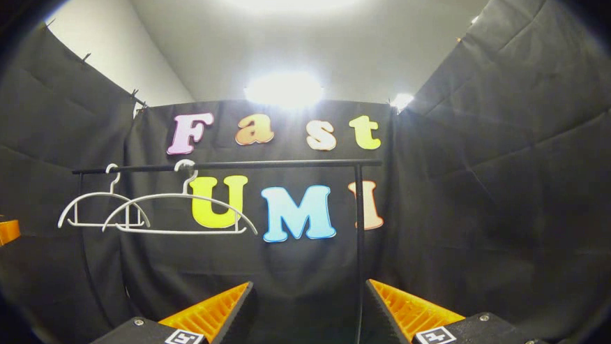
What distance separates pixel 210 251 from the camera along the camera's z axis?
87.8cm

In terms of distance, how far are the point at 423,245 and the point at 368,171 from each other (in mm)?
547

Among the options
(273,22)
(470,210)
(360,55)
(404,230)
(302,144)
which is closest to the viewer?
(470,210)

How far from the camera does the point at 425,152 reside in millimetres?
968

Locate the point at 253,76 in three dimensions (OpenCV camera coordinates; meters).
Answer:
(-0.714, -1.490, 2.765)

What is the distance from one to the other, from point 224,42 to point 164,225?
7.723 ft

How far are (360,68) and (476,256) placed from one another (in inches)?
112.08

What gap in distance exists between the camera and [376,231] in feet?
3.450

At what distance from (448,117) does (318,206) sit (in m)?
0.758

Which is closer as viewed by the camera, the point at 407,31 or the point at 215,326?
the point at 215,326

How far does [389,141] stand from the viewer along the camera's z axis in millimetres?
1319

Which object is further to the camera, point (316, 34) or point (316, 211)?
point (316, 34)

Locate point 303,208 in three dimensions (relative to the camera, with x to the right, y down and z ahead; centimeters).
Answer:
(-1.2, 19.8, 104.7)

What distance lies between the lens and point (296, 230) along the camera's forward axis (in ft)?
3.257

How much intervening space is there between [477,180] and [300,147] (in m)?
0.894

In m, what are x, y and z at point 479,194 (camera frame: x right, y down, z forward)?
(0.570, 0.075, 0.570)

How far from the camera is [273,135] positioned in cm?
124.1

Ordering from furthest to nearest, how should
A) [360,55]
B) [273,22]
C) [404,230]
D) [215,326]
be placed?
[360,55] > [273,22] > [404,230] > [215,326]

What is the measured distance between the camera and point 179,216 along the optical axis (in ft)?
3.088

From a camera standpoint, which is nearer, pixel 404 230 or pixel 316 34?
pixel 404 230

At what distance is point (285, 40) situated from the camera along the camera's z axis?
2.168 m

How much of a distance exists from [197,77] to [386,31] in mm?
2545

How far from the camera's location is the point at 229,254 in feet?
2.916
